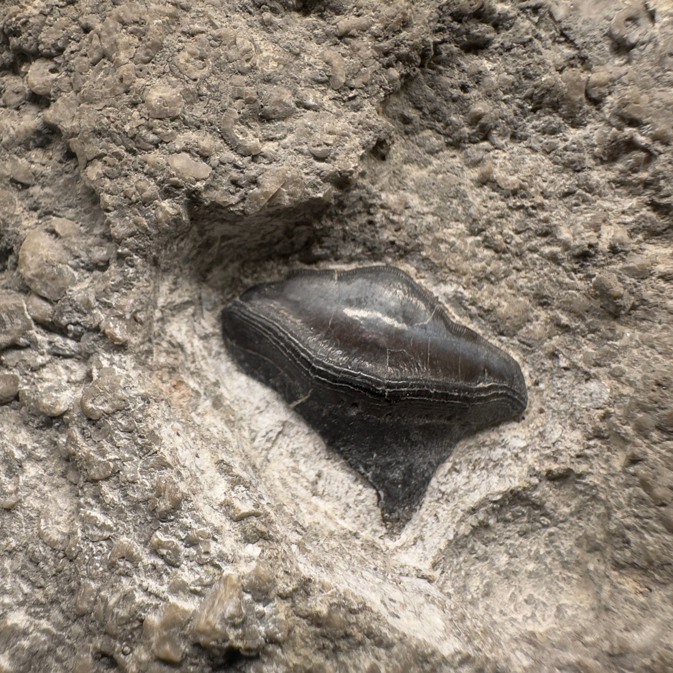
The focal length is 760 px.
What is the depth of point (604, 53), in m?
0.078
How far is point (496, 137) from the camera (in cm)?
8.0
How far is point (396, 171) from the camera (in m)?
0.081
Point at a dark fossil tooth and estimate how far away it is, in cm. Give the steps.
Position in the image: (375, 371)
Edges: (241, 296), (480, 428)
Size in the image = sqrt((480 - 241)**2 + (428 - 296)**2) = 273 px
True size ~ 2.8 cm
Distance = focal length * true size / size in the image = 760 * 2.8 / 273 = 7.8 cm
